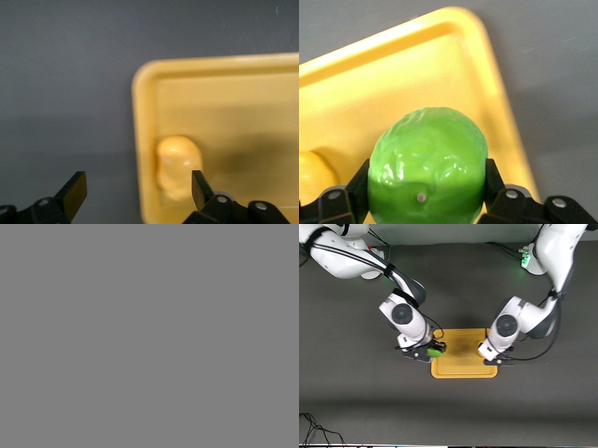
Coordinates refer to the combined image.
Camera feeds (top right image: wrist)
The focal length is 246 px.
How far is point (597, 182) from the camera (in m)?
0.276
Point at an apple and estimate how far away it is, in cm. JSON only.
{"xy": [426, 171], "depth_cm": 11.4}
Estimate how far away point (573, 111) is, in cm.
26.9
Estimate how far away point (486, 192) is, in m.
0.130
